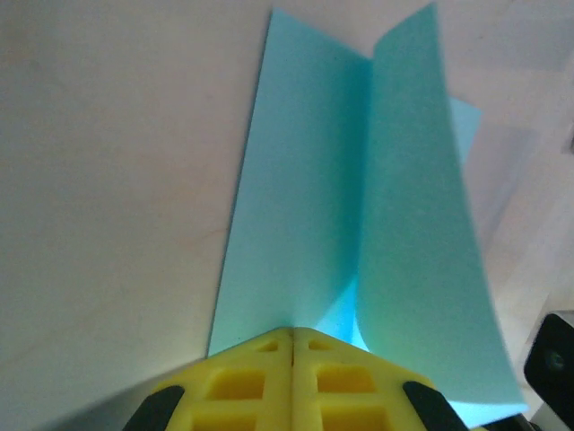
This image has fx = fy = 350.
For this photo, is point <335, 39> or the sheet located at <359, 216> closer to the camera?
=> point <335, 39>
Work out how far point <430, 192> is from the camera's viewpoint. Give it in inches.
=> 3.1 in
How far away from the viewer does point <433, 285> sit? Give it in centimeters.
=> 8.3 cm
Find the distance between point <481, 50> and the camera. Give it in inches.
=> 4.4 in
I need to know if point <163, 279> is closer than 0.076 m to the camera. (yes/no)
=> yes
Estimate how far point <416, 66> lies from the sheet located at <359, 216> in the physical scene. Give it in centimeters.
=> 4.0 cm
